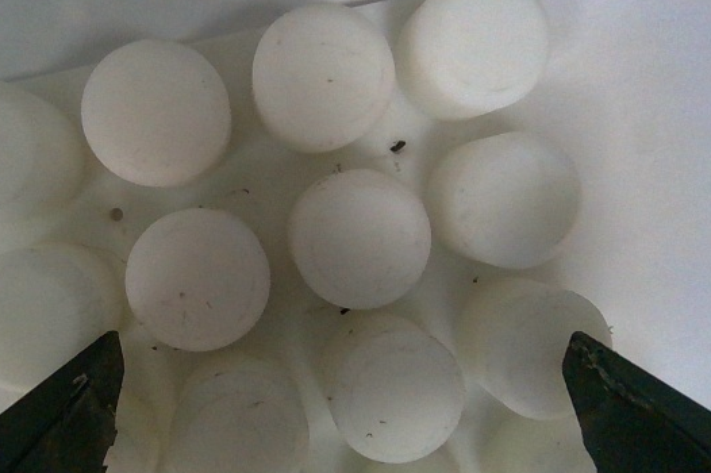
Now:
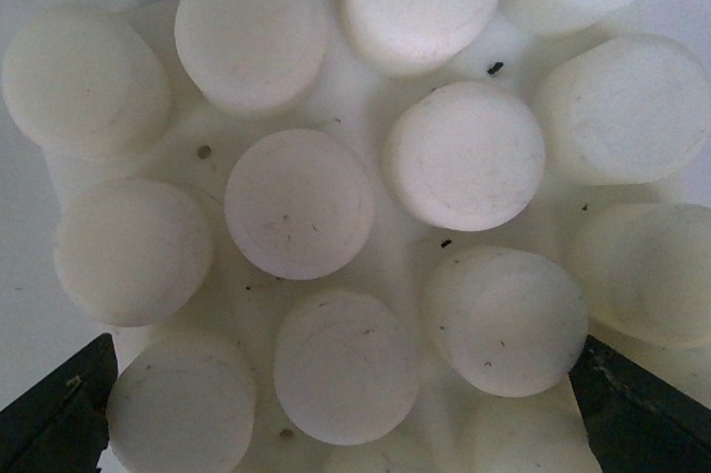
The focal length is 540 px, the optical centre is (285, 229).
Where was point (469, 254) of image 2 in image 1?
moved
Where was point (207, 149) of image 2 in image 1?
moved
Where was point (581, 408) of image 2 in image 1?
on the gripper
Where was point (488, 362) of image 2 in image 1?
moved
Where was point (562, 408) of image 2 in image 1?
moved
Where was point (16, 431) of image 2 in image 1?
on the gripper
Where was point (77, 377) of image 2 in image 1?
on the gripper
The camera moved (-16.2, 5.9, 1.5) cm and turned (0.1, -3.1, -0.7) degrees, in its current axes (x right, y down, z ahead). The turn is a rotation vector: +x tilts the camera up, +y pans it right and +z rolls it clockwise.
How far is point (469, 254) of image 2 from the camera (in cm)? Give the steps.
In image 1: it moved, so can't triangulate
Estimated depth ~ 9.9 cm
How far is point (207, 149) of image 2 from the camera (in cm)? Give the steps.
In image 1: it moved, so can't triangulate
Estimated depth ~ 10.7 cm
